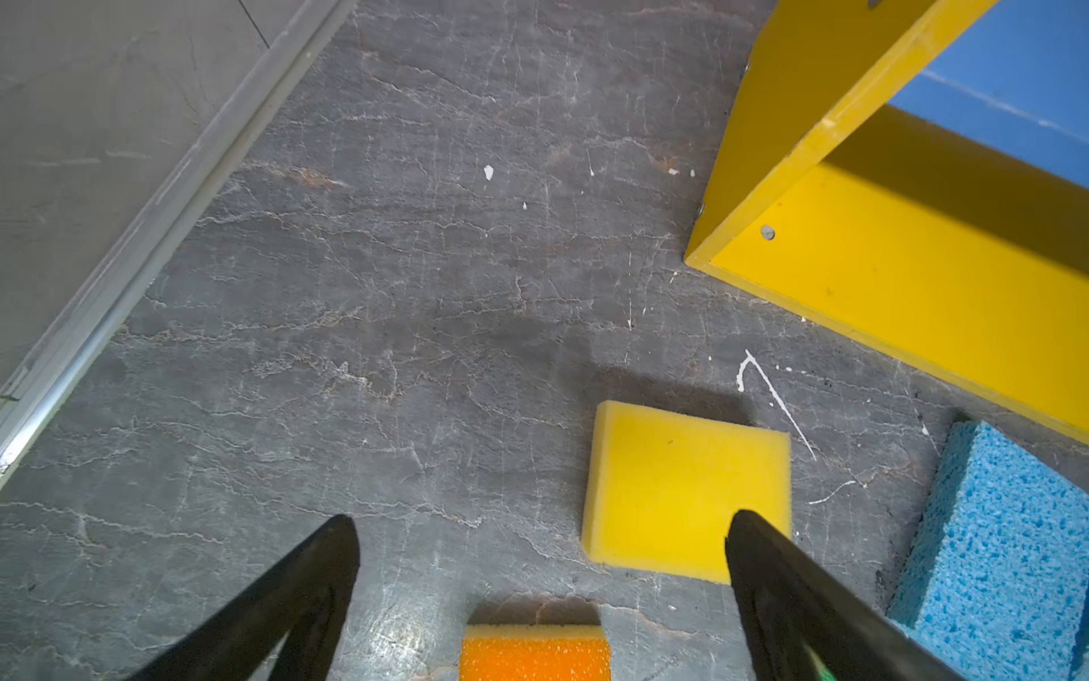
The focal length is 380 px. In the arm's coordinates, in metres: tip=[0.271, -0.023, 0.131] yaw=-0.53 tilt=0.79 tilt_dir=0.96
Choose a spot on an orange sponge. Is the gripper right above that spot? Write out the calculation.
Orange sponge: pixel (534, 654)
Spot straight below the gripper: (521, 499)
Offset right in the picture ≈ 0.006 m
Offset up in the picture ≈ -0.060 m
Picture right, in the arm's axes = (cos(yaw), sin(yaw)) = (cos(-0.53), sin(-0.53)) = (0.863, -0.506)
Picture up, in the arm's axes = (-sin(yaw), cos(yaw)) = (0.506, 0.863)
Move = offset right × picture right + offset up × picture up = 0.006 × (0.863, -0.506) + (-0.060) × (0.506, 0.863) = (-0.025, -0.055) m
New position = tip + move = (0.271, -0.023) + (-0.025, -0.055) = (0.246, -0.078) m
Distance to move = √((-0.025)² + (-0.055)²) = 0.060 m
Lined up (within 0.02 m)? 0.060 ≥ 0.02, so no
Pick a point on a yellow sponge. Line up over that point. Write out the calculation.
Yellow sponge: pixel (684, 490)
Spot straight below the gripper: (521, 499)
Offset right in the picture ≈ 0.079 m
Offset up in the picture ≈ 0.005 m
Picture right, in the arm's axes = (cos(yaw), sin(yaw)) = (cos(-0.53), sin(-0.53)) = (0.863, -0.506)
Picture up, in the arm's axes = (-sin(yaw), cos(yaw)) = (0.506, 0.863)
Move = offset right × picture right + offset up × picture up = 0.079 × (0.863, -0.506) + 0.005 × (0.506, 0.863) = (0.071, -0.036) m
New position = tip + move = (0.271, -0.023) + (0.071, -0.036) = (0.342, -0.059) m
Distance to move = √(0.071² + (-0.036)²) = 0.080 m
Lined up already (within 0.02 m)? 0.080 ≥ 0.02, so no
